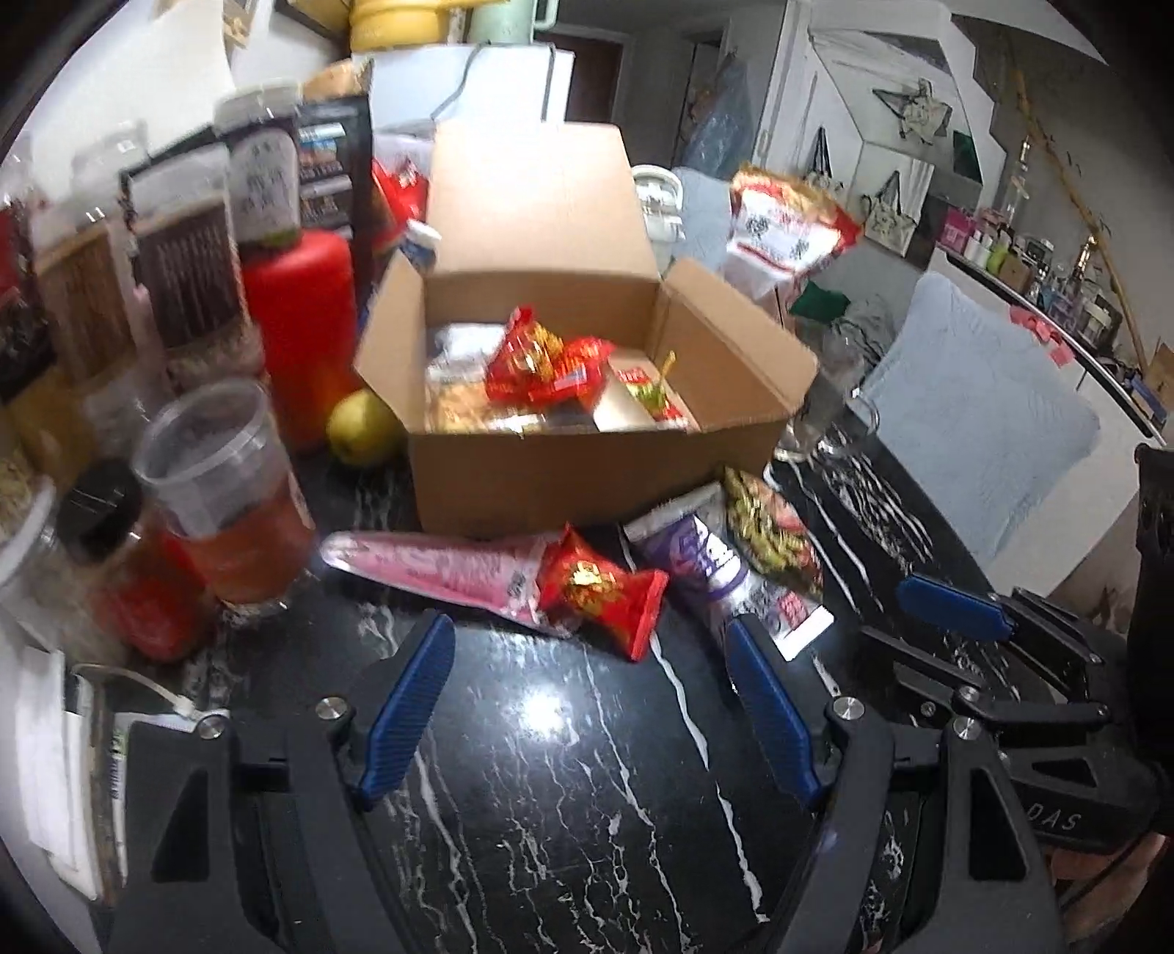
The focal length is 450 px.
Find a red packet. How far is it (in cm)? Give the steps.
Position in the image: (577, 577)
Endpoints: (542, 564), (656, 620)
Size in the image = √((656 − 542)² + (620 − 564)²) = 127 px
True size ≈ 6.9 cm
Depth = focal length × true size / size in the image = 450 × 6.9 / 127 = 24.4 cm
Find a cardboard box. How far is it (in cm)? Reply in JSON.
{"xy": [536, 210], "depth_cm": 38.7}
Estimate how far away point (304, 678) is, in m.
0.189
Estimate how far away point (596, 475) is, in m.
0.249
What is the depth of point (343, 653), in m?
0.205
